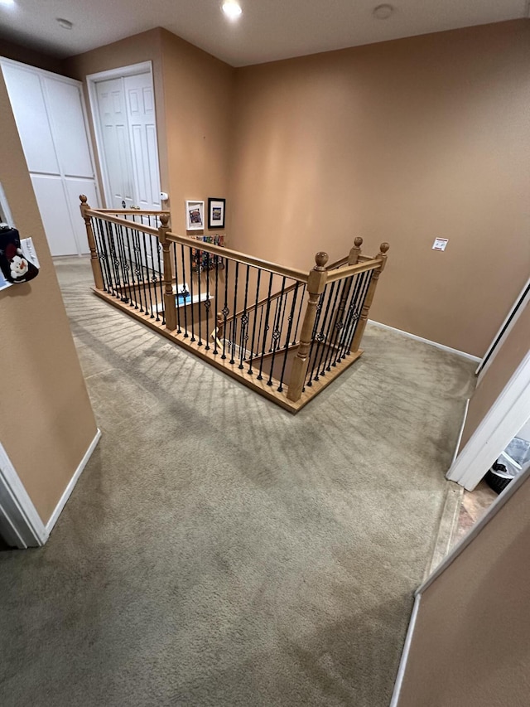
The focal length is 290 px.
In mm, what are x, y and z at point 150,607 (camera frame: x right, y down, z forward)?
(-432, 959, 1082)

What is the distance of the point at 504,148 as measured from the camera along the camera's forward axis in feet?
8.27

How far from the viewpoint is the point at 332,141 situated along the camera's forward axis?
3.39 meters

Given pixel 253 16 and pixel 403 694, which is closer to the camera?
pixel 403 694

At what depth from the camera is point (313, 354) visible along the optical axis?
3.14 m

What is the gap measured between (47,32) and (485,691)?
6.00m

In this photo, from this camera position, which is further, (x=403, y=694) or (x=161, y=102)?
(x=161, y=102)

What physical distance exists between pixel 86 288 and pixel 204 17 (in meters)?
3.04

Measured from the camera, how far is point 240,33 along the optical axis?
299 centimetres

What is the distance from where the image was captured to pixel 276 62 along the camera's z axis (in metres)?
3.52

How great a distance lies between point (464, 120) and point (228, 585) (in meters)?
3.94

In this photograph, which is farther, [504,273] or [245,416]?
[504,273]

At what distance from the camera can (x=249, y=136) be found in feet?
13.3

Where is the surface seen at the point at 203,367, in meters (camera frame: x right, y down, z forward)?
(-0.52, 0.12, 2.43)

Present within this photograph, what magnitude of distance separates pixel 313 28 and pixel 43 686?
469 centimetres

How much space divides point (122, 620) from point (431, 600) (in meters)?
1.12

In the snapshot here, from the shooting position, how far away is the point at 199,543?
1.28 meters

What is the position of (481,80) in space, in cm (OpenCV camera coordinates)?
(187, -235, 247)

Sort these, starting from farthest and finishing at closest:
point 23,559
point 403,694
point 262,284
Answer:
point 262,284, point 23,559, point 403,694

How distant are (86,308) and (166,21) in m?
3.02

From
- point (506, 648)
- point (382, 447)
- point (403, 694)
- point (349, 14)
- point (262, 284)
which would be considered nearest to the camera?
point (506, 648)

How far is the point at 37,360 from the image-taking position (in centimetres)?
115

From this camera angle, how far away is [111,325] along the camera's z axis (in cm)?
289
